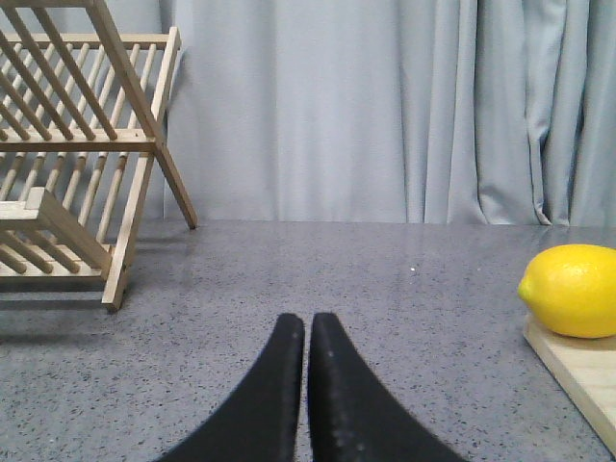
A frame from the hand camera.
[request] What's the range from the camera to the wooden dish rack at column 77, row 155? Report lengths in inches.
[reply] The wooden dish rack at column 77, row 155 sits about 19.5 inches away.
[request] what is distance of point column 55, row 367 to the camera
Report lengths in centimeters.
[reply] It's about 33.0 centimeters away.
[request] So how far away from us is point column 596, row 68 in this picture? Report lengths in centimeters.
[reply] Around 64.1 centimeters.
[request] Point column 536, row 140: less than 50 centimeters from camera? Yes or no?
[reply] No.
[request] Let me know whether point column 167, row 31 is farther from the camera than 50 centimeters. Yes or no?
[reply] Yes.
